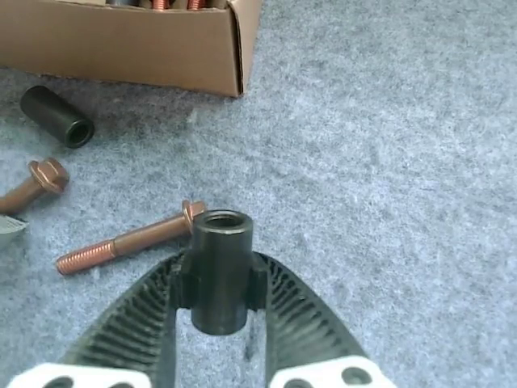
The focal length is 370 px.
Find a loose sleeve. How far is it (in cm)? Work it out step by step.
Pixel: (56, 115)
Endpoints: (46, 130), (68, 101)
Span in the image = √((68 - 46)² + (130 - 101)²) = 36 px
Actual span ≈ 1.8 cm
Distance = focal length · actual span / span in the image = 370 · 1.8 / 36 = 18.5 cm
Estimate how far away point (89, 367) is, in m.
0.074
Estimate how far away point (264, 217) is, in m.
0.184
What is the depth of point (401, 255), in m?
0.178
